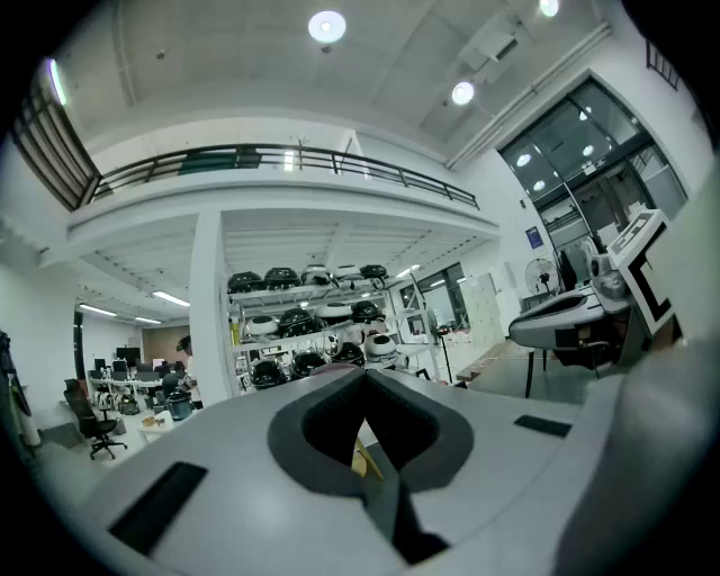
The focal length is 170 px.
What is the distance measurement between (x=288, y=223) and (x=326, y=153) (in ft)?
4.04

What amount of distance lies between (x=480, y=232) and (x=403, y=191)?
2.21 metres

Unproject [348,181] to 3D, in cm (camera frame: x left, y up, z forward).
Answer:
(15.5, 116.9, 174.7)

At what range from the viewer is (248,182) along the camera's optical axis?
131.0 centimetres

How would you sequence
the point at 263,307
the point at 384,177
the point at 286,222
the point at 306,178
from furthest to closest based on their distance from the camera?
the point at 384,177 → the point at 286,222 → the point at 263,307 → the point at 306,178

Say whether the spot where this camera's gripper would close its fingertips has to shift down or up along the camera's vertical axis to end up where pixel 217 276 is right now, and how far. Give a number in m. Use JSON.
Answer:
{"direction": "up", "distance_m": 0.125}

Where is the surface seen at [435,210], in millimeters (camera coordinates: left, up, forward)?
(-1169, 1176, 2449)

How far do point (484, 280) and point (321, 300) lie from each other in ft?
12.92

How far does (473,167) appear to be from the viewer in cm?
370.0

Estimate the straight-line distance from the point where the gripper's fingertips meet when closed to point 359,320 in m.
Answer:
1.54

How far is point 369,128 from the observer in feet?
9.33

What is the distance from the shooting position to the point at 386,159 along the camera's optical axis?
9.899ft

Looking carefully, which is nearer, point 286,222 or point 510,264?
point 286,222

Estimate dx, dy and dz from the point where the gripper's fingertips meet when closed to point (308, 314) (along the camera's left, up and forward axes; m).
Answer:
(0.494, -0.215, 1.398)

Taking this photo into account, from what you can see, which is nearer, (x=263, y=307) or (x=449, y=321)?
(x=263, y=307)

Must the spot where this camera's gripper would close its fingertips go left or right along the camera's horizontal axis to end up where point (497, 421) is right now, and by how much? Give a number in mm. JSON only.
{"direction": "right", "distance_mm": 45}

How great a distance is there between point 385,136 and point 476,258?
12.457 ft

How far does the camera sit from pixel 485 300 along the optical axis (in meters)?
3.69

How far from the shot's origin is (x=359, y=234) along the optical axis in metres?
2.82

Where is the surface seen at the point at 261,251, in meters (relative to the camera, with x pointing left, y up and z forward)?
(1.639, 0.552, 2.526)

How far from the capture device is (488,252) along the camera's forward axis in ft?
12.39

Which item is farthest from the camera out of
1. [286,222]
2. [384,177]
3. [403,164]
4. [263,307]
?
[403,164]

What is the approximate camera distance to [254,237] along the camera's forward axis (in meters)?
2.15

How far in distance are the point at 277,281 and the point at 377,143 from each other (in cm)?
369.5

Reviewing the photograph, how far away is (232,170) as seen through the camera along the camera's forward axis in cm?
123.1

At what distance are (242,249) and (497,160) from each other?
236.05 inches
